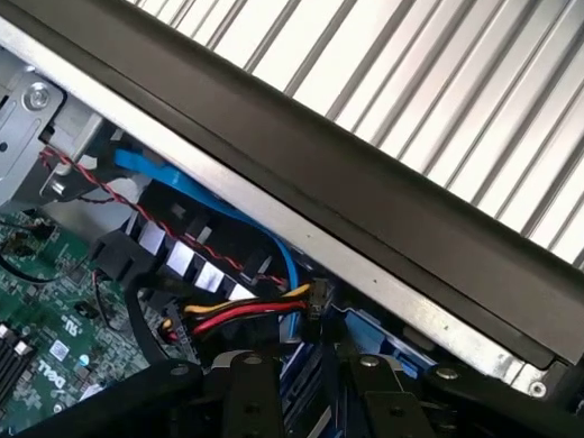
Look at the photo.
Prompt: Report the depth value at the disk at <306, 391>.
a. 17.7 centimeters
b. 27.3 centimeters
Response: a

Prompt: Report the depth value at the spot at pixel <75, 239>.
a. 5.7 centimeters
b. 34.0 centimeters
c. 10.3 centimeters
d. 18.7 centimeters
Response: b

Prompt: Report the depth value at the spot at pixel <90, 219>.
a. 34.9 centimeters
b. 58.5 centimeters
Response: a

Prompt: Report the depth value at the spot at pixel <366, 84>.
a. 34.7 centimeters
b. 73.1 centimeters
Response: a

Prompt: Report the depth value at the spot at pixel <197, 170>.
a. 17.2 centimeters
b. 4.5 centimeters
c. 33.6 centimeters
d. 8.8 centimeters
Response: a

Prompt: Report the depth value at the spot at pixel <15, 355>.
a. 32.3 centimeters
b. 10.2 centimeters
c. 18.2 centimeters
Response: a

